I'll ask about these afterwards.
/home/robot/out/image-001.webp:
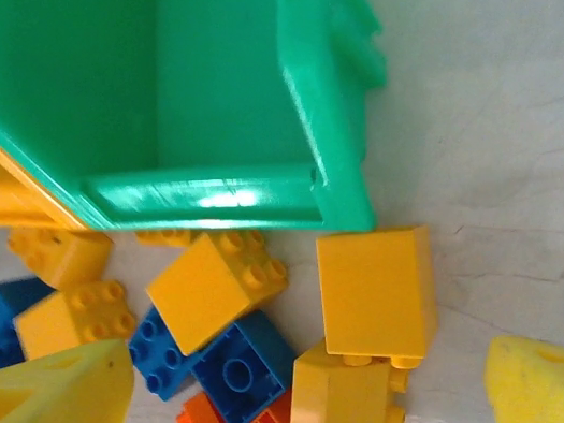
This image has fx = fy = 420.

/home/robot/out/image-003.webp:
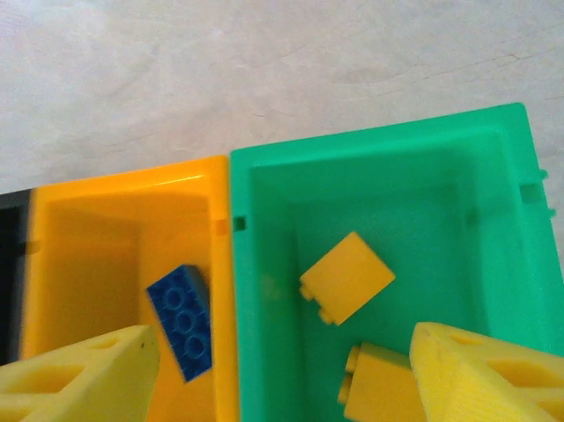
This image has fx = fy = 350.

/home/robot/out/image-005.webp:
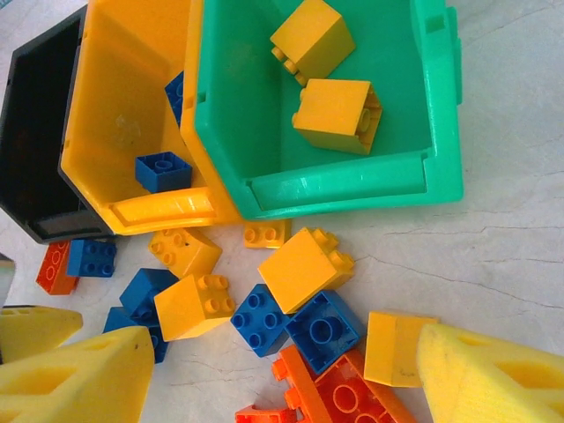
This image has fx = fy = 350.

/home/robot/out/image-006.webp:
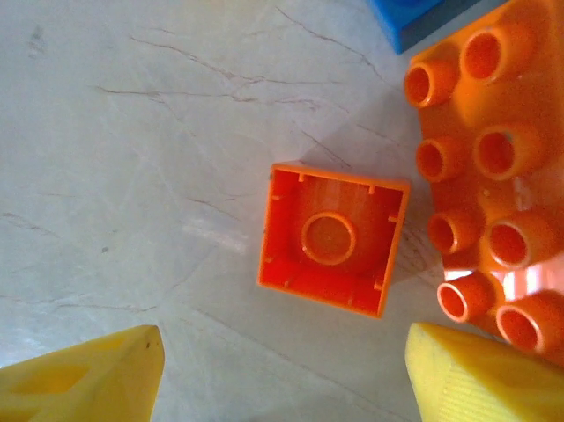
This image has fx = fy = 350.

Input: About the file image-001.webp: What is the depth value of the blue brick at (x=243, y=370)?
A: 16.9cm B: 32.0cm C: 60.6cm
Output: A
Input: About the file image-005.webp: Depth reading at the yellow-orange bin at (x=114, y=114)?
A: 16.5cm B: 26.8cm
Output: B
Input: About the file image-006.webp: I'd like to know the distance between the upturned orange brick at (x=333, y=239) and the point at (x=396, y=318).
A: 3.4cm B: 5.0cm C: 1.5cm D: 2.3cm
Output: A
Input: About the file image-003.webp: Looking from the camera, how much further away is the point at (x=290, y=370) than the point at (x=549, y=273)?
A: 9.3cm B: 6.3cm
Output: B
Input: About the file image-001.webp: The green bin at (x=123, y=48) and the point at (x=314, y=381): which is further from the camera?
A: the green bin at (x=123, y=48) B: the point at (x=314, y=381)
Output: A
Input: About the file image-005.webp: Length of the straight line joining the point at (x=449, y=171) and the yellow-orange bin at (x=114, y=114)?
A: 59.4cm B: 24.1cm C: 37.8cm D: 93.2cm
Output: B
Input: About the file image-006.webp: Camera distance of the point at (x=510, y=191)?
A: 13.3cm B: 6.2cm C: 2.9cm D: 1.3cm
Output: B
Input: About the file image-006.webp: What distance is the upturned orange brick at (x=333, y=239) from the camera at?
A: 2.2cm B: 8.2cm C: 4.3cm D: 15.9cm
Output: B
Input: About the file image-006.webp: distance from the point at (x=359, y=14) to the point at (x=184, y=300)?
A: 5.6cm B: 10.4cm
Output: B
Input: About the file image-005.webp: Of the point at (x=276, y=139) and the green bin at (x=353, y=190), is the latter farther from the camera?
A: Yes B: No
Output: B
